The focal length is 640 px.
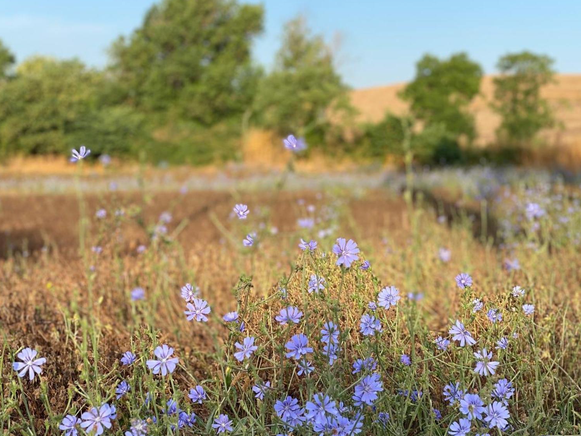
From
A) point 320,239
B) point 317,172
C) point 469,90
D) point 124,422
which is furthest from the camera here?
point 469,90

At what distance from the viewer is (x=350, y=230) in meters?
6.63

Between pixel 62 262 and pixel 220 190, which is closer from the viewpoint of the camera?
pixel 62 262

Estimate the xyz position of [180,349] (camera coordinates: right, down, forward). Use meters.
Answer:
(-0.47, 0.56, 2.71)

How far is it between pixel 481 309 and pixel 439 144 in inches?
689

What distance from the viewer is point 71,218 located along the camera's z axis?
777 centimetres

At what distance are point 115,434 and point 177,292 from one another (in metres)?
2.57

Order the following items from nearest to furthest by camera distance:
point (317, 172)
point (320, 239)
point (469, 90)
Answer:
point (320, 239)
point (317, 172)
point (469, 90)

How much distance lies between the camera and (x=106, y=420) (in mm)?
1403

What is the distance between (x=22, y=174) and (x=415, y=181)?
9699mm

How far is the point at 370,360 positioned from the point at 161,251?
301cm

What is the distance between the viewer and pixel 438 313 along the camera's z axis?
381 cm

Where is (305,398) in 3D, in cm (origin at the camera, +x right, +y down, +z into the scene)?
(5, 59, 209)

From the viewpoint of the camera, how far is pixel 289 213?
7892mm

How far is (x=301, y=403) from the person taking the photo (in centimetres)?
194

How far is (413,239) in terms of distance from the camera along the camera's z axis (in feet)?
17.5

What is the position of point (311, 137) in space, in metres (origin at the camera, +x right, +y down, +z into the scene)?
(0.71, -2.73, 21.97)

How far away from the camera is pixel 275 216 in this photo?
7.52 metres

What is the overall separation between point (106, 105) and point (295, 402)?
30.0 metres

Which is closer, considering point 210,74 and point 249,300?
point 249,300

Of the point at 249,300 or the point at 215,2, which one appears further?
the point at 215,2

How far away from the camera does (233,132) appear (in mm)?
22826

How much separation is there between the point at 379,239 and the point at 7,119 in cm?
1886
